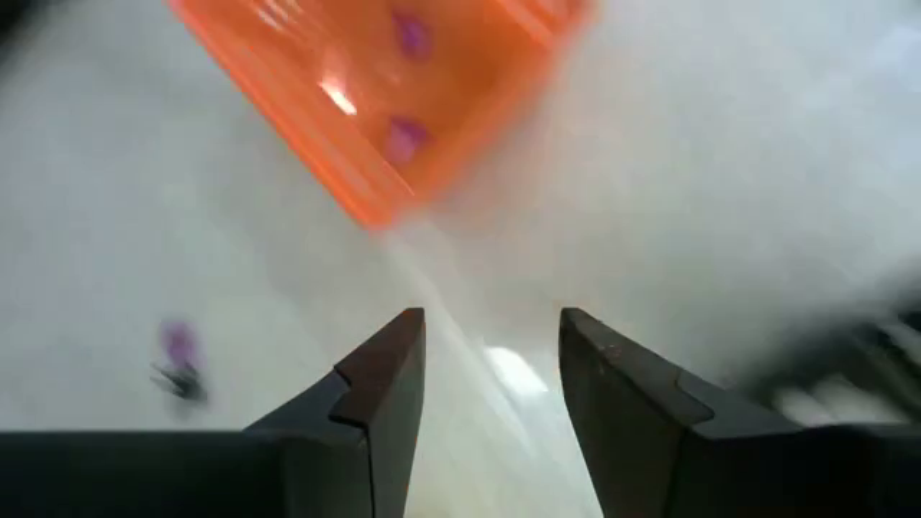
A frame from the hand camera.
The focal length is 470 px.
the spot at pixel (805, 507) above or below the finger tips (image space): below
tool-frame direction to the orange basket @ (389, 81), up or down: up
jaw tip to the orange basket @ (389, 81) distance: 17 centimetres
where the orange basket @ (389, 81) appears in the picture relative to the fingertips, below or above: above
